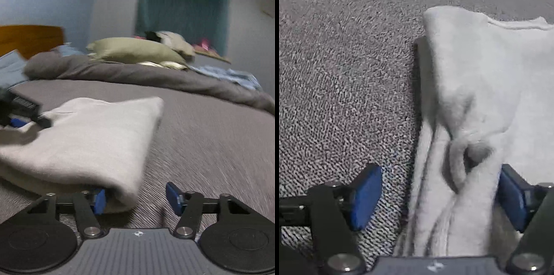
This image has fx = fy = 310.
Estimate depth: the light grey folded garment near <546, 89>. 230 mm
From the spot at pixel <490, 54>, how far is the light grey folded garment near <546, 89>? 53 mm
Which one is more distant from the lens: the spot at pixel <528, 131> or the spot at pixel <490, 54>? the spot at pixel <490, 54>
